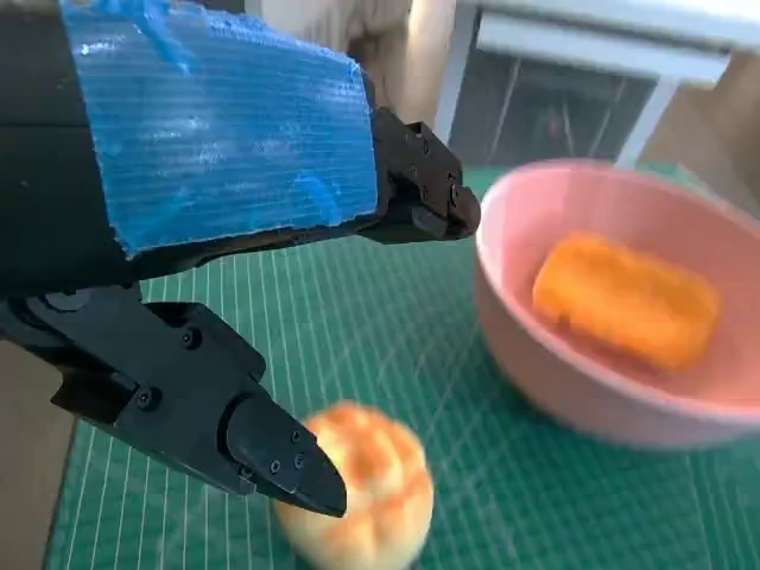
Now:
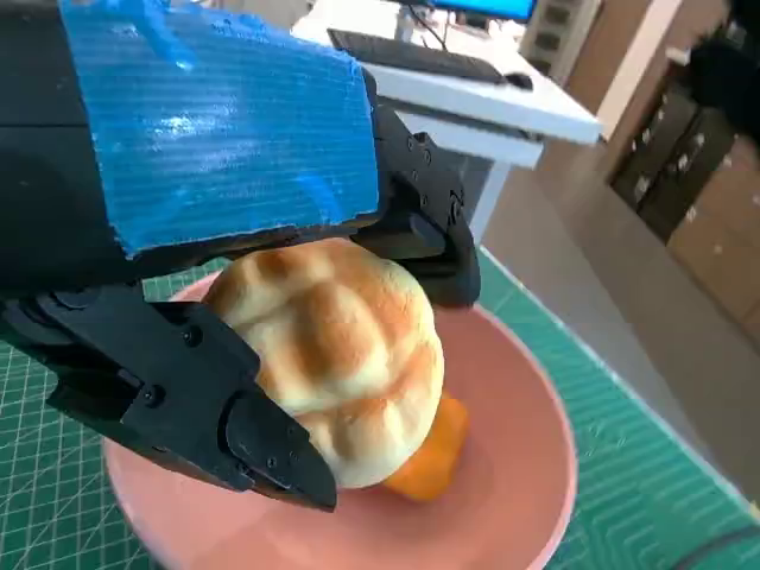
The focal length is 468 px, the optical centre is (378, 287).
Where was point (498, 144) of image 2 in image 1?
[667, 60]
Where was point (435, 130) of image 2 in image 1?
[595, 47]
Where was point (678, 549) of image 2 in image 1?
out of view
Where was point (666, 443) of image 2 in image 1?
out of view
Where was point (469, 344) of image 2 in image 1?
[707, 250]
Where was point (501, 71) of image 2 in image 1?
out of view
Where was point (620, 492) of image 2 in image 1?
out of view
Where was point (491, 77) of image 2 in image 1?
out of view
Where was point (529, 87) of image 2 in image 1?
out of view
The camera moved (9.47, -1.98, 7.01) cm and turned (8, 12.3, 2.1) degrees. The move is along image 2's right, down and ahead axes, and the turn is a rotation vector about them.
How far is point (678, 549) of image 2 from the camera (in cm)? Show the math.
In image 1: out of view, so can't triangulate
Depth ≈ 27.4 cm
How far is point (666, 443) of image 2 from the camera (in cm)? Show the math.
In image 1: out of view, so can't triangulate
Depth ≈ 34.4 cm
